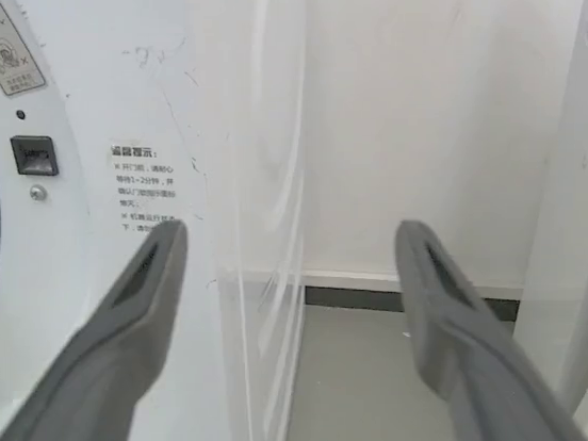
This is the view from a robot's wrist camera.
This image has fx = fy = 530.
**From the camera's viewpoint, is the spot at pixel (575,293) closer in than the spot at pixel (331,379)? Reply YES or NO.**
YES

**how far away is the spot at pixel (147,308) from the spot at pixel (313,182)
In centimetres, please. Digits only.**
73.5

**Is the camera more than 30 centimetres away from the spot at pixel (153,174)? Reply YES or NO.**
NO

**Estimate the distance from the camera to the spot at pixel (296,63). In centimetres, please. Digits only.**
60.6

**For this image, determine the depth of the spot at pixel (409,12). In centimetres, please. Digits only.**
67.3

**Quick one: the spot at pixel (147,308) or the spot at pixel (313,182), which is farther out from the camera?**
spot at pixel (313,182)

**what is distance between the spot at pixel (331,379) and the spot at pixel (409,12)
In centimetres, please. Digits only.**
53.3

